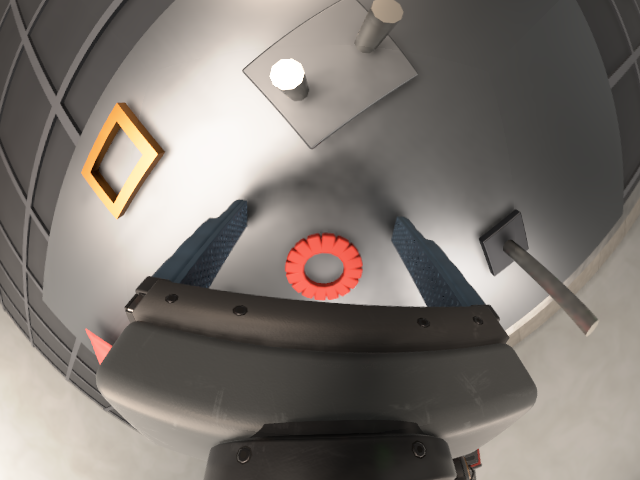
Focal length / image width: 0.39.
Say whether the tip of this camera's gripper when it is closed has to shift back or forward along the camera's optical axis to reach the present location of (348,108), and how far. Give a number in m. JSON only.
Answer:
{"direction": "back", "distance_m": 0.053}

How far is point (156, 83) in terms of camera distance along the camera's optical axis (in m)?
0.149

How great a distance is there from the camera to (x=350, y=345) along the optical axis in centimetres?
6.4

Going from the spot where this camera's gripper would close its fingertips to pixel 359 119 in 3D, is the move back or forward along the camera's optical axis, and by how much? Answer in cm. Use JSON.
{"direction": "back", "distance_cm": 3.7}

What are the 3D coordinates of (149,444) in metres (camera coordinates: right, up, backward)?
(-1.961, -2.352, -1.675)

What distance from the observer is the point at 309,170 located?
0.189 m

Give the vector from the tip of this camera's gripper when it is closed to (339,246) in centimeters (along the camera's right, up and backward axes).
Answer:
(1.5, -2.2, -0.2)

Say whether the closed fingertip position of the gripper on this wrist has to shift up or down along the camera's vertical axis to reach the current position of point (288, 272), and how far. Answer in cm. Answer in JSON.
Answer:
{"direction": "down", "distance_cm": 4.6}

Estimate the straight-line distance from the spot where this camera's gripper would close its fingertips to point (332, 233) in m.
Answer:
0.015

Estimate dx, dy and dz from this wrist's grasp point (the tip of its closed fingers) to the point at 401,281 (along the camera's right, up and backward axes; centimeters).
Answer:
(8.0, -5.8, -3.0)

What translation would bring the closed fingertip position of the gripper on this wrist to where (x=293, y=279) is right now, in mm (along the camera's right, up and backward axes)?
(-26, -53, -17)

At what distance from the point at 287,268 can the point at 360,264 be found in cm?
6.5

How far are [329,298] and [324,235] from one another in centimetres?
6.7

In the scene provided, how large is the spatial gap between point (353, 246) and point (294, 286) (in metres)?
0.067

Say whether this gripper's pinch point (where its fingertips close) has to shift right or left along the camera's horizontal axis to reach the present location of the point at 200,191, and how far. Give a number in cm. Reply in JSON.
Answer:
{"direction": "left", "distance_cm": 10.4}

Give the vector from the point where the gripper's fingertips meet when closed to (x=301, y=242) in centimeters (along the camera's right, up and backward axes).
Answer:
(-1.7, -1.8, -0.1)

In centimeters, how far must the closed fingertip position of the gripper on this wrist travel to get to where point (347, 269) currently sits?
5.0

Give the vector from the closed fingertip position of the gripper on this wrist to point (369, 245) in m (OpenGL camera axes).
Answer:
(0.043, -0.021, -0.011)

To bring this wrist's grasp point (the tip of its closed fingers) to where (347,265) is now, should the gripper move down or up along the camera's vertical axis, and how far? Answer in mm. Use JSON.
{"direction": "down", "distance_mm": 39}

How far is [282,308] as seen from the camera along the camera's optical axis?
7.4cm
